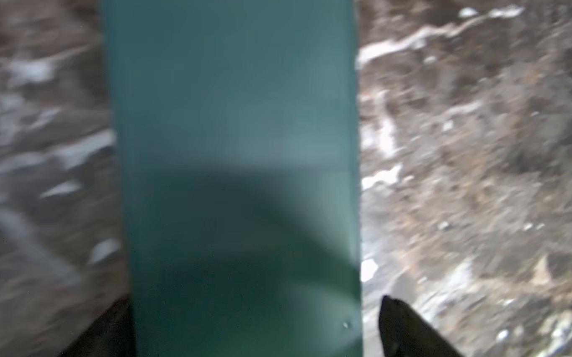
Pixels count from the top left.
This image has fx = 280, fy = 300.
**What's the distance to the spot at pixel (411,235) from the camera position? Roughly is fine. Reply in plain English.**
Around 13 centimeters.

**Compute the depth difference, the spot at pixel (467,313) minus the spot at pixel (90,1). Roughly is fine. Reply in plain English.**
Estimated 7 centimeters.

**What depth does the camera see the spot at pixel (515,56) at? Roughly is fine. Reply in plain English.**
13 centimeters.

**State how much farther from the camera the spot at pixel (459,12) is than the spot at pixel (43,104). Roughly is fine. Reply in plain English.**
The spot at pixel (459,12) sits 4 centimeters further back.

**How far is the spot at pixel (90,1) to the spot at pixel (459,12)? Roughly is fine. Reply in plain English.**
14 centimeters or so.

**Camera distance of the spot at pixel (79,8)? Roughly is fine. Reply in plain English.**
It's about 8 centimeters away.

**What's the length of the vector from the spot at pixel (515,56) to the spot at pixel (79,8)? Roughly is fine. Reply in plain English.**
Straight line: 18 centimeters.

